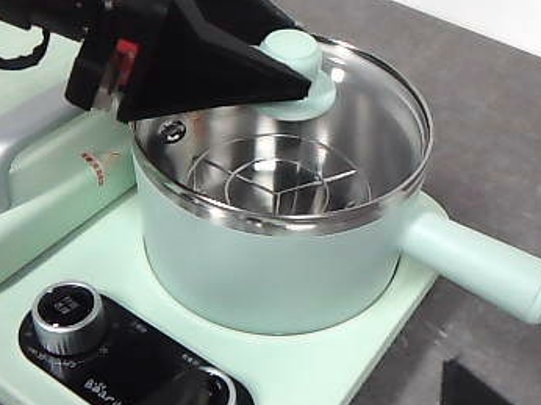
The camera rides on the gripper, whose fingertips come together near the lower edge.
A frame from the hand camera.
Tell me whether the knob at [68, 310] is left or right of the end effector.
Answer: Left
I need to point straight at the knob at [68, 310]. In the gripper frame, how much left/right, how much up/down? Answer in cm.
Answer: 13 centimeters to the left, 10 centimeters down
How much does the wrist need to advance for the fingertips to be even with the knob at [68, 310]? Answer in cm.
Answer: 20 centimeters
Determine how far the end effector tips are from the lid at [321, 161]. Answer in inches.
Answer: 11 inches
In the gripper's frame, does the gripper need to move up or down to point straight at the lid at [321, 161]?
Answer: Down
